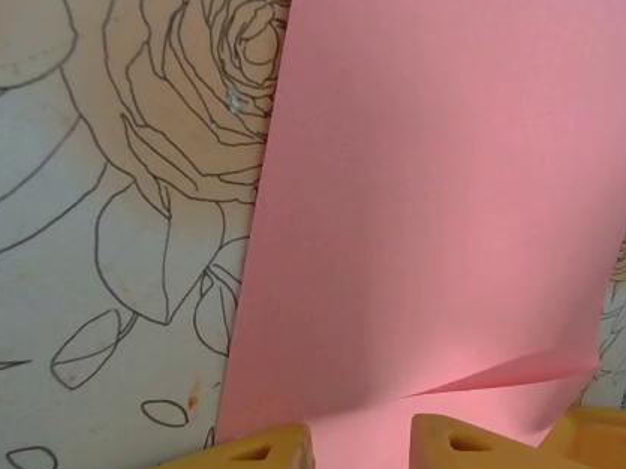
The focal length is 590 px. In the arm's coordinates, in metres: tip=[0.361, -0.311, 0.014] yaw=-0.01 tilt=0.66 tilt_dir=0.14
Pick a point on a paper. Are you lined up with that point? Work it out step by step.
Paper: at (490, 20)
Spot straight below the gripper: (341, 432)
Offset right in the image ~ 0.028 m
Offset up in the image ~ 0.062 m
Image right, in the arm's axes = (cos(yaw), sin(yaw)) = (cos(-0.01), sin(-0.01)) = (1.000, -0.010)
Image up, in the arm's axes = (-sin(yaw), cos(yaw)) = (0.010, 1.000)
Move = offset right * image right + offset up * image up = 0.028 * (1.000, -0.010) + 0.062 * (0.010, 1.000) = (0.029, 0.062) m
Goal = tip + move = (0.361, -0.311) + (0.029, 0.062) = (0.390, -0.249) m
Distance to move = sqrt(0.029**2 + 0.062**2) = 0.068 m
Lined up (within 0.02 m)? 0.068 >= 0.02, so no
